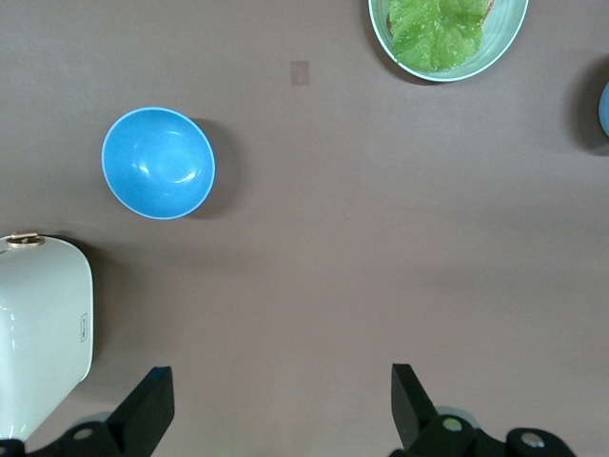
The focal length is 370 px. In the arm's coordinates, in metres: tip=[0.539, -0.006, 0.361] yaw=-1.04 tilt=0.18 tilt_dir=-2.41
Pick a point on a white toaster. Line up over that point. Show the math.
White toaster: pixel (45, 273)
Where the gripper would land: (289, 207)
Offset right in the image ≈ -0.292 m
Offset up in the image ≈ -0.051 m
Image right, in the arm's axes = (cos(yaw), sin(yaw)) = (cos(-1.04), sin(-1.04)) = (0.506, -0.862)
Image up, in the arm's axes = (-sin(yaw), cos(yaw)) = (0.862, 0.506)
Move = offset right × image right + offset up × image up = -0.292 × (0.506, -0.862) + (-0.051) × (0.862, 0.506) = (-0.192, 0.226) m
Target = tip + move = (0.539, -0.006) + (-0.192, 0.226) = (0.347, 0.220) m
Distance to move = √((-0.192)² + 0.226²) = 0.297 m
Lined up before moving (within 0.02 m)? 0.297 ≥ 0.02, so no
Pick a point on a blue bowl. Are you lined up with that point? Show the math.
Blue bowl: pixel (157, 156)
Where the gripper would land: (289, 207)
Offset right in the image ≈ -0.173 m
Offset up in the image ≈ 0.076 m
Image right, in the arm's axes = (cos(yaw), sin(yaw)) = (cos(-1.04), sin(-1.04)) = (0.506, -0.862)
Image up, in the arm's axes = (-sin(yaw), cos(yaw)) = (0.862, 0.506)
Move = offset right × image right + offset up × image up = -0.173 × (0.506, -0.862) + 0.076 × (0.862, 0.506) = (-0.022, 0.188) m
Target = tip + move = (0.539, -0.006) + (-0.022, 0.188) = (0.517, 0.182) m
Distance to move = √((-0.022)² + 0.188²) = 0.189 m
Lined up (within 0.02 m)? 0.189 ≥ 0.02, so no
